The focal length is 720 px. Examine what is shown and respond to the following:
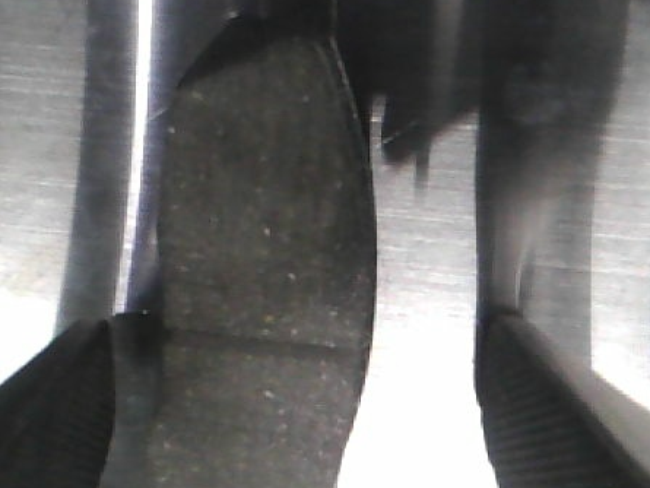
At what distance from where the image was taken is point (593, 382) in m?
0.096

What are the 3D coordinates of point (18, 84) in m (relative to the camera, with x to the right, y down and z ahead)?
(-0.051, -0.026, 0.117)

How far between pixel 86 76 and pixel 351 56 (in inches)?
1.70

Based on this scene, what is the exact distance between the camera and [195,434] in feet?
0.387

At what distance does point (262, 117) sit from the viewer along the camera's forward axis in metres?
0.100

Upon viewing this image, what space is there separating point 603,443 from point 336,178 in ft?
0.156

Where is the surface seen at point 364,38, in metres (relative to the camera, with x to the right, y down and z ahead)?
(0.006, -0.032, 0.110)

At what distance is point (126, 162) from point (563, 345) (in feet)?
0.263

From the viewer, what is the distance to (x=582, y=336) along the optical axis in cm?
12.5

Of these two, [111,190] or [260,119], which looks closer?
[260,119]

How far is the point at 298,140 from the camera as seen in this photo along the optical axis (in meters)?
0.102

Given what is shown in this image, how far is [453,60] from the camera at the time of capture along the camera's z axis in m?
0.111

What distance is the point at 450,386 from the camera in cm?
13.4

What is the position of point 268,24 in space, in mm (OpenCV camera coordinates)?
(-8, -32, 104)

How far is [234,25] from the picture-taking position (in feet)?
0.354

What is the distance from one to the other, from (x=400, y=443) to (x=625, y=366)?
4.2 cm

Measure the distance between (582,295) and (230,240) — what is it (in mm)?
59

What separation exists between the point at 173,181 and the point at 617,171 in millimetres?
69

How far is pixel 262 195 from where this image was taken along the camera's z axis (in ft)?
0.347

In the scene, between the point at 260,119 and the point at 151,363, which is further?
the point at 151,363
